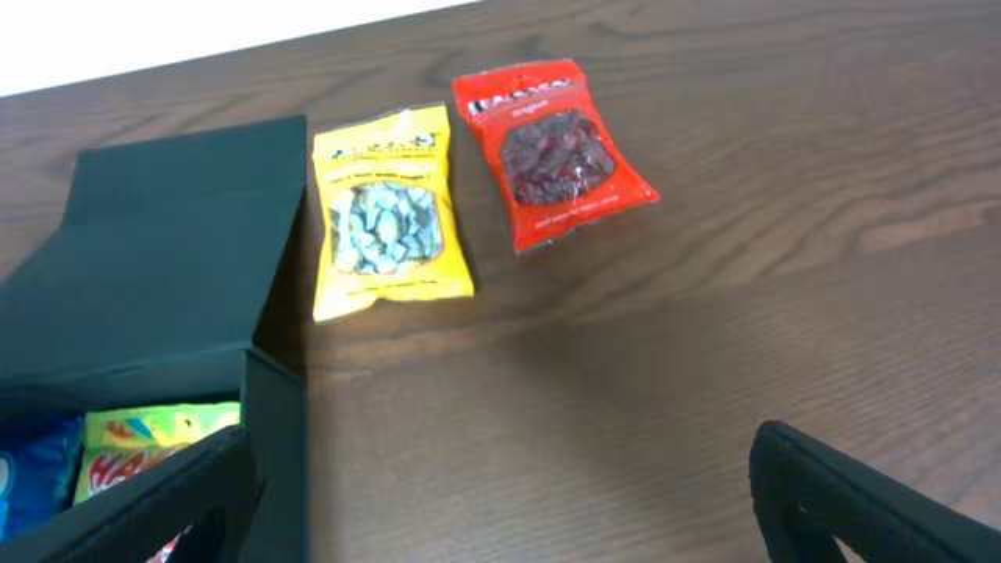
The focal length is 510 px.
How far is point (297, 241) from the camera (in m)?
0.396
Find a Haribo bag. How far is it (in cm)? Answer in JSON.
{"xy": [571, 182], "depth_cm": 37.1}
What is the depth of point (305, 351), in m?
0.357
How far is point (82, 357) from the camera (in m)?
0.281
